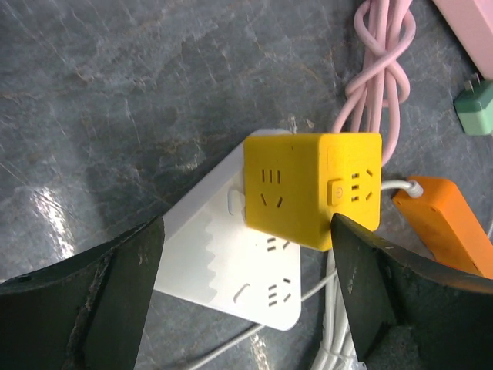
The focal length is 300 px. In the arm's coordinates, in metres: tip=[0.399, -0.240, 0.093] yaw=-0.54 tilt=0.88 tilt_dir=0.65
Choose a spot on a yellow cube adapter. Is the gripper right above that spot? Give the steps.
Yellow cube adapter: at (308, 186)
Where the gripper would land: (222, 212)
Gap right in the picture: about 0.030 m
Gap up in the picture: about 0.019 m
Picture right, in the arm's axes = (cos(yaw), sin(yaw)) = (cos(-0.54), sin(-0.54)) = (0.858, -0.514)
Picture up, in the arm's axes = (-sin(yaw), cos(yaw)) = (0.514, 0.858)
Move = gap right * picture right + gap up * picture up = 0.030 * (0.858, -0.514) + 0.019 * (0.514, 0.858) = (0.036, 0.001) m
Goal = tip + move = (0.399, -0.240) + (0.036, 0.001) = (0.435, -0.239) m
Length of the move = sqrt(0.036^2 + 0.001^2) = 0.036 m
Lined up (within 0.02 m)? 0.036 >= 0.02, so no
